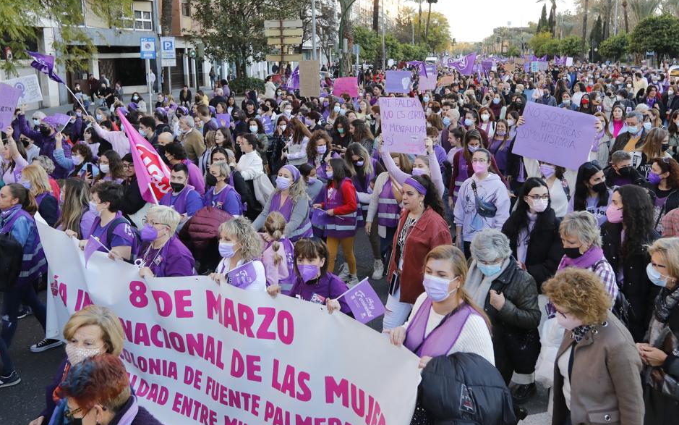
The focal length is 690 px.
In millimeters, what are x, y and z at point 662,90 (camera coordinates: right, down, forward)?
(11262, -4269, 24091)

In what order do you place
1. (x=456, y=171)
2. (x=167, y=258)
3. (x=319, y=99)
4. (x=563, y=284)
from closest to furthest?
1. (x=563, y=284)
2. (x=167, y=258)
3. (x=456, y=171)
4. (x=319, y=99)

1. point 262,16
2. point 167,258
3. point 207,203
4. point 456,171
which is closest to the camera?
point 167,258

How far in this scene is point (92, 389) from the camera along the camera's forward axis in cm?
235

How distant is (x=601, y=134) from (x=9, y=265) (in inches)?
312

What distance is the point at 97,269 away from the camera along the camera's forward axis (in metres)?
5.05

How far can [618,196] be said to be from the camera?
4.98 metres

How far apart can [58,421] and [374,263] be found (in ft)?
19.3

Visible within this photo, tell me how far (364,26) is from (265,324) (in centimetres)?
7252

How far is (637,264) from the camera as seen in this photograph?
4.67 metres

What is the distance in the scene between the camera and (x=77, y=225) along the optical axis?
5936mm

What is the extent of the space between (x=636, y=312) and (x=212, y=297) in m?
2.72

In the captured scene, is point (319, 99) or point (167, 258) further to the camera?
point (319, 99)

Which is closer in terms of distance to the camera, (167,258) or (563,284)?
(563,284)

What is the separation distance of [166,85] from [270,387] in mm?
34235

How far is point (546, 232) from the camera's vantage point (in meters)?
5.35

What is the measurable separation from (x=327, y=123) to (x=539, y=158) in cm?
775

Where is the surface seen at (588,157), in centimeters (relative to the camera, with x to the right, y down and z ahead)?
(252, -56, 698)

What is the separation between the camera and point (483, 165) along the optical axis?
256 inches

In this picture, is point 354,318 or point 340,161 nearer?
point 354,318

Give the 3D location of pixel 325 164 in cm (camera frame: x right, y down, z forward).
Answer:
(-17, -59, 849)

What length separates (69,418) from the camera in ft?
8.61

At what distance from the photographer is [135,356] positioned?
190 inches
